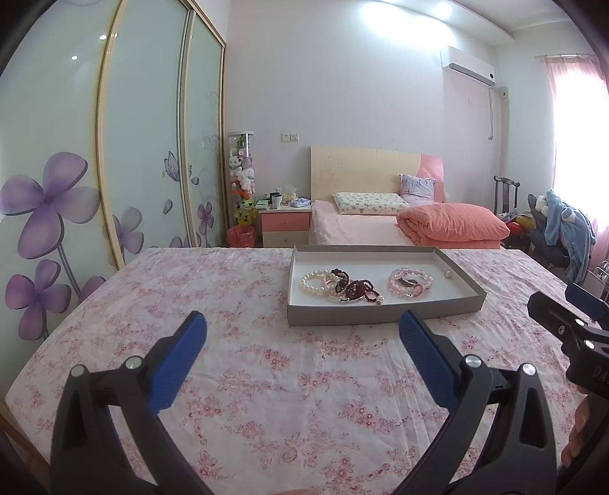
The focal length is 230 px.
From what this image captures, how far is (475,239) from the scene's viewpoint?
1.157 metres

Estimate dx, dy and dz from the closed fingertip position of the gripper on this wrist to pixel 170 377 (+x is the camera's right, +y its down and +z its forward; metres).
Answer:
(-0.048, 0.012, -0.065)

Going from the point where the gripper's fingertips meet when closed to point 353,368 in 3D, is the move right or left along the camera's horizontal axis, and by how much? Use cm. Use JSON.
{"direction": "right", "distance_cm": 5.7}

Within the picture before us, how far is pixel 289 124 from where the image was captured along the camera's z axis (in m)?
2.090

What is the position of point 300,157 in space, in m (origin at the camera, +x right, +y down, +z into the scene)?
(-0.032, -0.908, 2.226)

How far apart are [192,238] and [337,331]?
61.25 inches

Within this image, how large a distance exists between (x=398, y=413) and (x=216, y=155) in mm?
2317

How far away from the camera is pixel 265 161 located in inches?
87.68

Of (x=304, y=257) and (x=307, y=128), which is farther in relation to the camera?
(x=307, y=128)

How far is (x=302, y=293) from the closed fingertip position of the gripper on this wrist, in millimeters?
255

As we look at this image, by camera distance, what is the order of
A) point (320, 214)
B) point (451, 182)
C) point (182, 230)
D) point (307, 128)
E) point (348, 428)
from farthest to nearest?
point (451, 182) → point (307, 128) → point (320, 214) → point (182, 230) → point (348, 428)

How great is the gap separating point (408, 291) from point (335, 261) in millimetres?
166

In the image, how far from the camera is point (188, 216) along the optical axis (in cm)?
152.0

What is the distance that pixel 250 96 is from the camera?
6.408 ft

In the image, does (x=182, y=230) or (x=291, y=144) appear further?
(x=291, y=144)

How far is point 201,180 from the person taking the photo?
5.613ft

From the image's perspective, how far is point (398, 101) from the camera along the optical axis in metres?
1.988

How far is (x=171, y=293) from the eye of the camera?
36.9 cm

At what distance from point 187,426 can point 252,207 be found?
2.111m

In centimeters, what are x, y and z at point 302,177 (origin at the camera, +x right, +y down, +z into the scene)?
(-0.9, -72.1, 230.0)

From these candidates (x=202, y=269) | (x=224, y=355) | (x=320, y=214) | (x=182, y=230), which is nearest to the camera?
(x=224, y=355)

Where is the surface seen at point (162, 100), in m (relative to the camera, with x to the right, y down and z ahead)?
(-0.848, -0.891, 1.005)

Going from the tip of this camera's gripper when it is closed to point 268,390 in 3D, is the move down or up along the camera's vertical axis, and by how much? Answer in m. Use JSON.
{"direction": "down", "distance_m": 0.114}

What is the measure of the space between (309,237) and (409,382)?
6.228 feet

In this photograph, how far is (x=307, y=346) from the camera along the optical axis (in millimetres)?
275

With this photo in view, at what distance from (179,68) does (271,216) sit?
1493 millimetres

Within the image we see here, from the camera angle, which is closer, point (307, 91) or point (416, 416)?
point (416, 416)
